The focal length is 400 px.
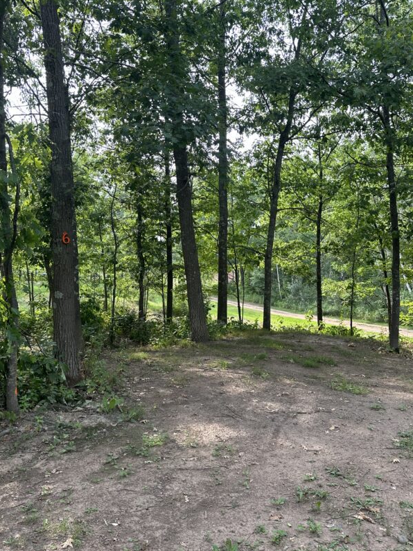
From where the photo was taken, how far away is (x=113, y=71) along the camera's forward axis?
6978 mm

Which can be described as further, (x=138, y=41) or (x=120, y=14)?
(x=138, y=41)

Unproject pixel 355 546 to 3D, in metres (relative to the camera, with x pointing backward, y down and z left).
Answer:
(-2.61, 1.76, -0.97)

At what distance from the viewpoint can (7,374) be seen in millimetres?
4356

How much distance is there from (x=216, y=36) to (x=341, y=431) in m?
7.99

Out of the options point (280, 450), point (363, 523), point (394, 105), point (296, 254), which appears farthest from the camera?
point (296, 254)

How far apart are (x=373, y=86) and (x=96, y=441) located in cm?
794

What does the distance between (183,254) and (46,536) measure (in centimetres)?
690

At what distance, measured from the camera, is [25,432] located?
4169 mm

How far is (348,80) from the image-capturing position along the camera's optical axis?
8138 mm

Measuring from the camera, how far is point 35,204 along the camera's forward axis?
27.9 ft

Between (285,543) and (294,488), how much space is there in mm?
699

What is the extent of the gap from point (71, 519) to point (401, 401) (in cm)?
471

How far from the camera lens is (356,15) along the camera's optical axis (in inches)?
384

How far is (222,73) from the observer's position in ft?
36.8

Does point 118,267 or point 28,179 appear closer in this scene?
point 28,179

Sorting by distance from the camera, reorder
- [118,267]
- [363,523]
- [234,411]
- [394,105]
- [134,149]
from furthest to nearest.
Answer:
[118,267], [394,105], [134,149], [234,411], [363,523]

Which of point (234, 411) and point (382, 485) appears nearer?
point (382, 485)

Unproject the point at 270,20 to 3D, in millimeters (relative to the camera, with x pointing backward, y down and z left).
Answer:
(-10620, -6747, -1696)

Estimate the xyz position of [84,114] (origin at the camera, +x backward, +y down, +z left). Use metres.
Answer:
(-7.61, -3.05, 2.30)

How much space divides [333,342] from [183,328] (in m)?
4.22

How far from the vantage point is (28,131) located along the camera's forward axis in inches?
152

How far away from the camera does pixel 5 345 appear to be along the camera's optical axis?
14.0 feet
